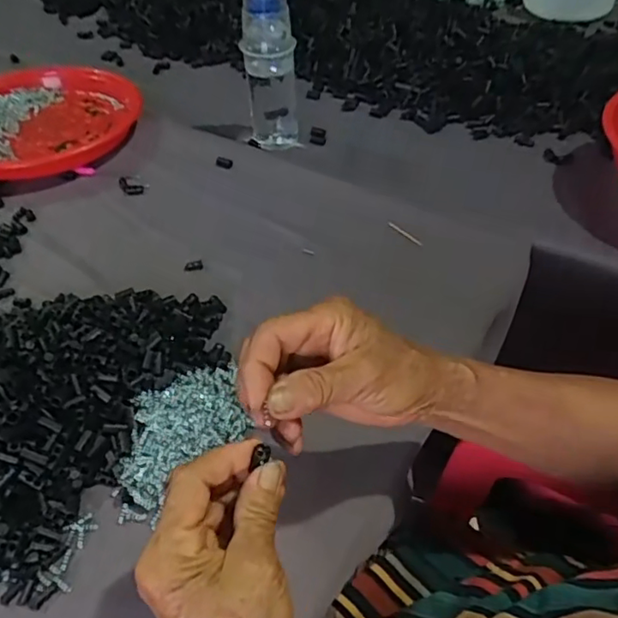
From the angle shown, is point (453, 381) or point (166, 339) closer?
point (453, 381)

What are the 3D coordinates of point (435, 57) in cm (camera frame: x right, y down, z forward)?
(17.1, -34.0, 81.5)

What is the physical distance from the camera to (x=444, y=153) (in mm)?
739

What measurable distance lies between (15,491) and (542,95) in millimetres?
753

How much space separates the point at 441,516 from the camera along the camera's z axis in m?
0.536

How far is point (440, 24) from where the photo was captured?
0.821 m

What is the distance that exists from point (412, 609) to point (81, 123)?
0.678 meters

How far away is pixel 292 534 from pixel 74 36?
96.4cm

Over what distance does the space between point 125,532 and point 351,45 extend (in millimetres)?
759

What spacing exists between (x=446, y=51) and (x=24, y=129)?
557 mm

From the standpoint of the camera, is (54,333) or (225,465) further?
(54,333)

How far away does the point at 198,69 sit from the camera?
89.9 centimetres

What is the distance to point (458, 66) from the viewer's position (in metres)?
0.799

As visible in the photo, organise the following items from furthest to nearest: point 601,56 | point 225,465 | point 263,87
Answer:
1. point 601,56
2. point 263,87
3. point 225,465

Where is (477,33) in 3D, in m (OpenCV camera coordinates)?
(0.224, -0.367, 0.805)

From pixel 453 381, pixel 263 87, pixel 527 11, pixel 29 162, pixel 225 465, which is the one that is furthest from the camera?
pixel 527 11

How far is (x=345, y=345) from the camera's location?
316 millimetres

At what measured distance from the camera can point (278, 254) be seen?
59.3cm

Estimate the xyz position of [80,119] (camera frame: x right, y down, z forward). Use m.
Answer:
(-0.296, -0.244, 0.773)

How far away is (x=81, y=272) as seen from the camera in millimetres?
582

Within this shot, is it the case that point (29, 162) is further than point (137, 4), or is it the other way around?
point (137, 4)

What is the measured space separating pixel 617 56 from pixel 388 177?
0.427m

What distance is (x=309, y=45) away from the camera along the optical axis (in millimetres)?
900
